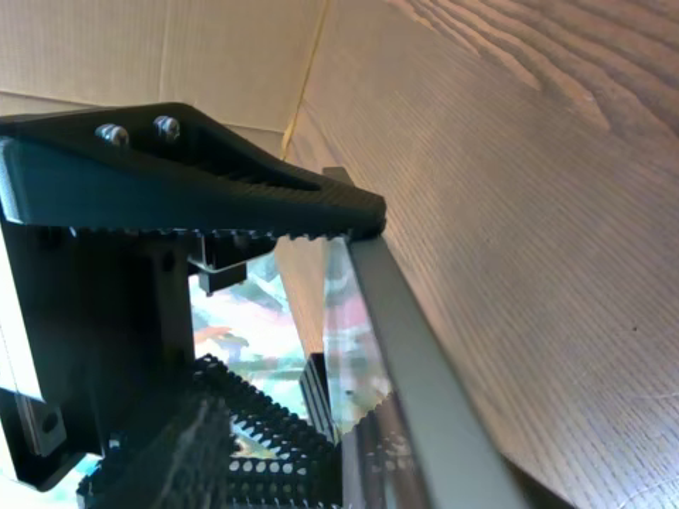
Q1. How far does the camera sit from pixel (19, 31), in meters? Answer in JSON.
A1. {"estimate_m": 0.569}

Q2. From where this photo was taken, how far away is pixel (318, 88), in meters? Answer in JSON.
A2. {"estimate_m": 0.670}

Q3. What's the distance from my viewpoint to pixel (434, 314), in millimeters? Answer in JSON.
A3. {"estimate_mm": 396}

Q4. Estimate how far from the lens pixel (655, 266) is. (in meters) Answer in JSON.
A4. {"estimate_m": 0.242}

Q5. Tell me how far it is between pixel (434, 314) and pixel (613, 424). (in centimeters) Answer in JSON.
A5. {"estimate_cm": 16.0}

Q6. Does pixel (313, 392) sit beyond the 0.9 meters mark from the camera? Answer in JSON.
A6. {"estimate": false}

